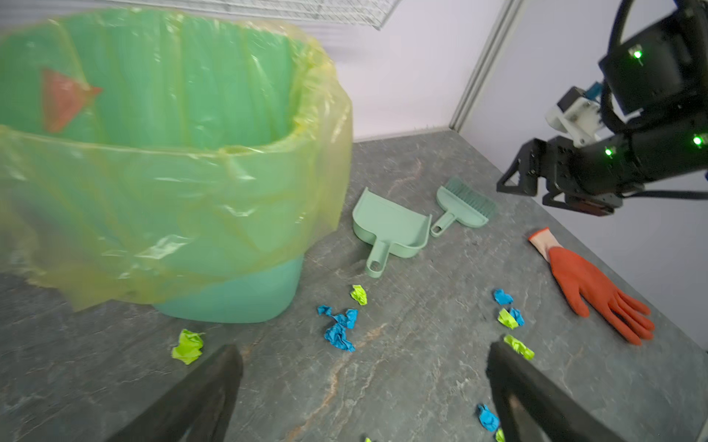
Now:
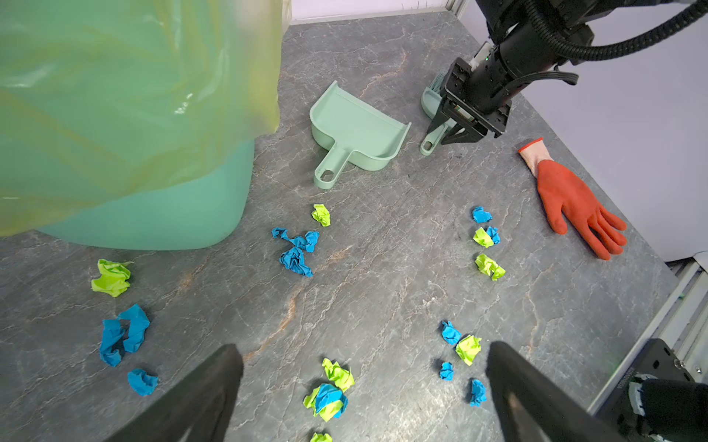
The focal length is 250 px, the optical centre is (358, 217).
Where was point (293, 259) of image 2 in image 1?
[337, 334]
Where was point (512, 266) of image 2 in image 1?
[540, 348]
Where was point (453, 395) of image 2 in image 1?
out of view
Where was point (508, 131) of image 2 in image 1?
[516, 222]
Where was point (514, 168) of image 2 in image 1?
[527, 254]
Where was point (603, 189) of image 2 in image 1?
[618, 274]
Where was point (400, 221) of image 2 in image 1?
[428, 302]
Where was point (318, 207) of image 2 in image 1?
[356, 287]
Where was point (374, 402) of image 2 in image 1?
out of view
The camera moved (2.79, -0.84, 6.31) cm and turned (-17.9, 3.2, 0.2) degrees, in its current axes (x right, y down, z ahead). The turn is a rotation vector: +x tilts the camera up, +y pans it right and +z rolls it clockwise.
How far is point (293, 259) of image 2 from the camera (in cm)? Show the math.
In image 1: (337, 334)
Lens distortion: small, but non-square pixels can throw off triangulation
Estimated depth ≈ 28.5 cm
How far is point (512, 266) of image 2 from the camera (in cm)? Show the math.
In image 1: (540, 348)
Lens distortion: small, but non-square pixels can throw off triangulation
Estimated depth ≈ 36.6 cm
